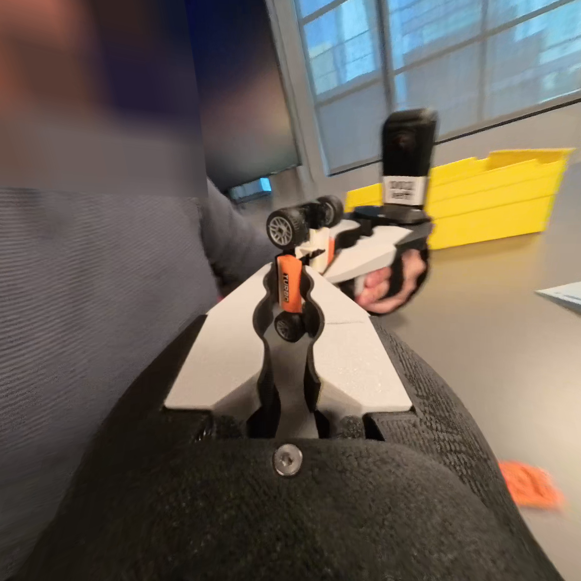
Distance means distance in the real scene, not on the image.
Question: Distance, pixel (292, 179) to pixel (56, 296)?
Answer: 2838 mm

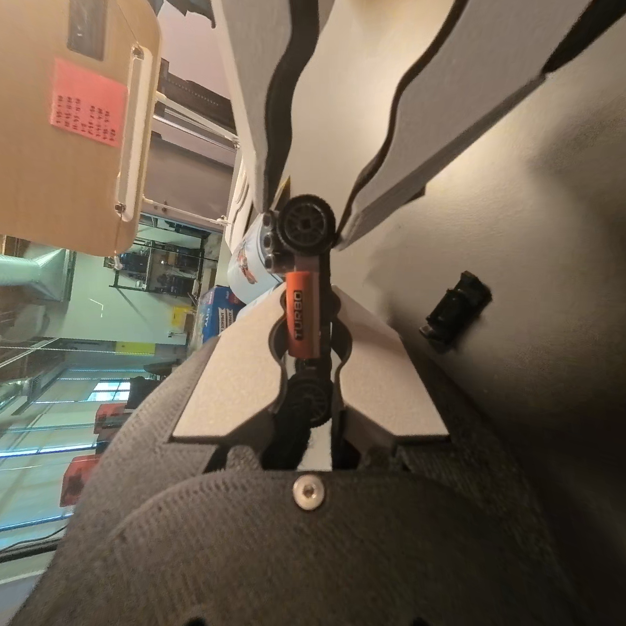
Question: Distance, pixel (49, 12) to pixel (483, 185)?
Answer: 542 mm

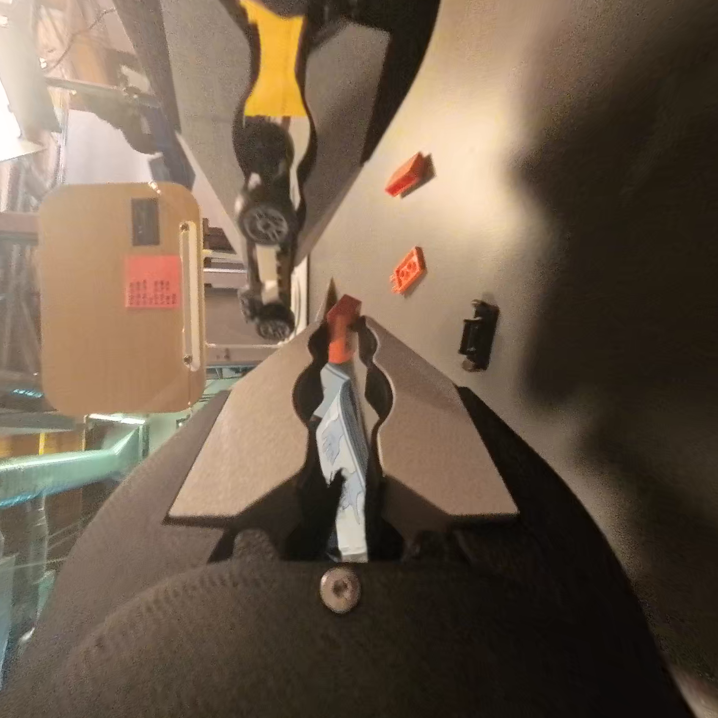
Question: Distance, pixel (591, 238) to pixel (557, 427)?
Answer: 59 mm

